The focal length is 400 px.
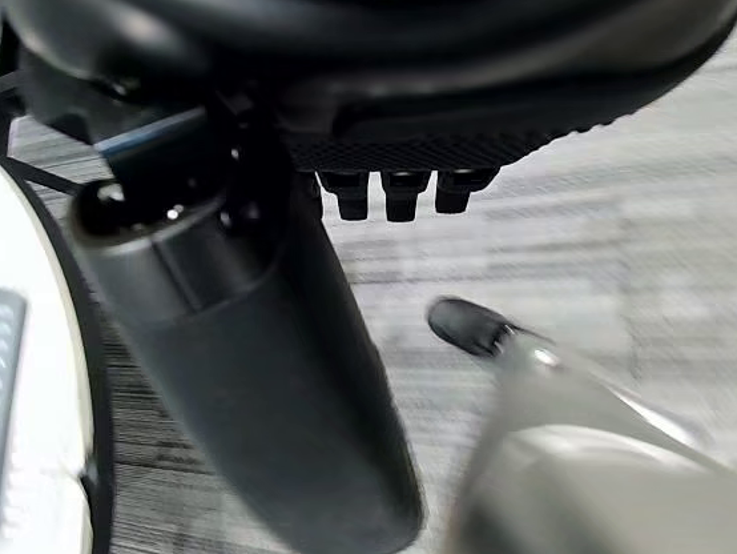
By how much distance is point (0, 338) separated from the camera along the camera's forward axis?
345mm

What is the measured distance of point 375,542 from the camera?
0.088 metres

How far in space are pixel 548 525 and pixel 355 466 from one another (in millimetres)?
137

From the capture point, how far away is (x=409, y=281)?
65.3cm

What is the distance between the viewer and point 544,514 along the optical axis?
0.549 feet

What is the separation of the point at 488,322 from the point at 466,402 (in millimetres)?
130

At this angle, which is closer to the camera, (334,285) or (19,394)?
(334,285)

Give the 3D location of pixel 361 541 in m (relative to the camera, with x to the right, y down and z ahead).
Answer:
(-0.002, 0.058, 0.086)

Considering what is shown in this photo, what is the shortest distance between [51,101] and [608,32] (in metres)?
0.078

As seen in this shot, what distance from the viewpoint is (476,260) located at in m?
0.625

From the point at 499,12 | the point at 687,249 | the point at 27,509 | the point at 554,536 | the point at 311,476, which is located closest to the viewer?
the point at 499,12

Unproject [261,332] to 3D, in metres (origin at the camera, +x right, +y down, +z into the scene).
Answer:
(-0.016, 0.008, 0.060)

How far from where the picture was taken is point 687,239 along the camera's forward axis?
548 mm

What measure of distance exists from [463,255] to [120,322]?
60.4 centimetres

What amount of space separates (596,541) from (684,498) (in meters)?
0.047

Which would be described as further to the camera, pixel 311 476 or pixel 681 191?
pixel 681 191

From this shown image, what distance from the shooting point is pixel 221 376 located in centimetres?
6.2

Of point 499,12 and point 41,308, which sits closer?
point 499,12

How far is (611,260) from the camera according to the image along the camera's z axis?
0.569m

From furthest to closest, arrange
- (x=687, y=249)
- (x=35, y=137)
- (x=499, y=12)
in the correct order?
(x=35, y=137)
(x=687, y=249)
(x=499, y=12)

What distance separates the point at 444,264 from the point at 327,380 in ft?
1.926

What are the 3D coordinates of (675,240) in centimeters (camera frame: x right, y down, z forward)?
(42.3, -5.0, 55.2)

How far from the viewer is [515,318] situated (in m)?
0.592
